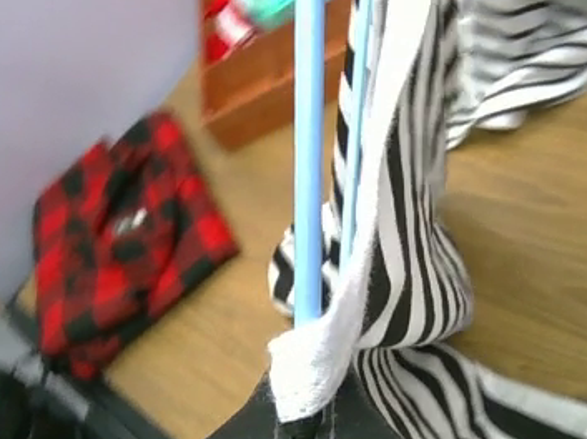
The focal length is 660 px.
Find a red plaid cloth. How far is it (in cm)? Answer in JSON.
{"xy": [132, 231], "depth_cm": 67.2}
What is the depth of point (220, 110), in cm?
71.2
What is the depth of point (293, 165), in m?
0.652
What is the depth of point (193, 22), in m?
0.864
